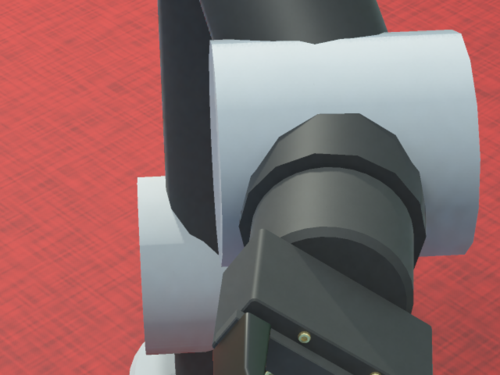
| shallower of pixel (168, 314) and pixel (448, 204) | Pixel (448, 204) |
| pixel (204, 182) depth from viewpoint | 38 inches |
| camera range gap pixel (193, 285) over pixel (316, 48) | 8 inches |
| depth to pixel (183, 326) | 40 inches |
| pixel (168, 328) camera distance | 40 inches |
